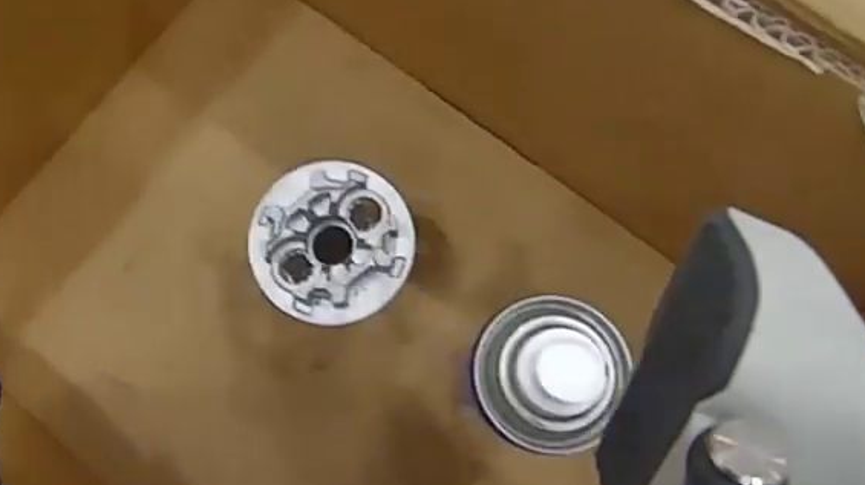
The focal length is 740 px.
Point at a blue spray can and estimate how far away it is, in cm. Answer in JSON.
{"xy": [553, 371], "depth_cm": 19.6}
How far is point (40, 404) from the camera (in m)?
0.311
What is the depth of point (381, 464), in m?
0.292
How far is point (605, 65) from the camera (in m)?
0.216
